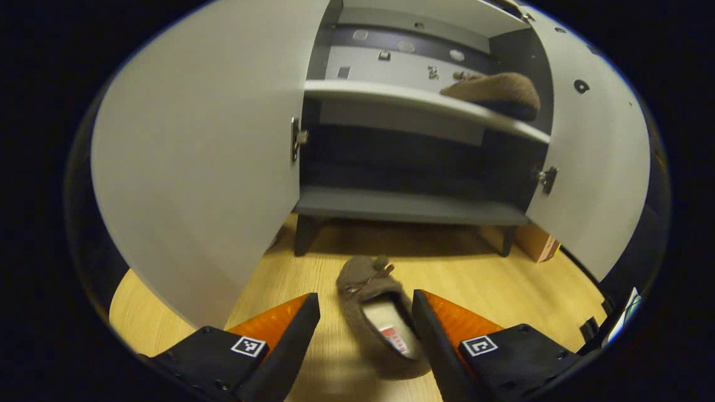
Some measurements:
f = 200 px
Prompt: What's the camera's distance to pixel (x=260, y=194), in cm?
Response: approx. 17.2cm

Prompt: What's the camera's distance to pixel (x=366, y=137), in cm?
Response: approx. 49.8cm

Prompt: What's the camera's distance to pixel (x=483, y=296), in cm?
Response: approx. 26.3cm

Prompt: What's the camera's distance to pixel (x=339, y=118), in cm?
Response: approx. 46.6cm

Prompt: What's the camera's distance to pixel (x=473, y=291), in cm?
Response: approx. 27.5cm

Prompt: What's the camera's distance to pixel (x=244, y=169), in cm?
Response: approx. 13.7cm

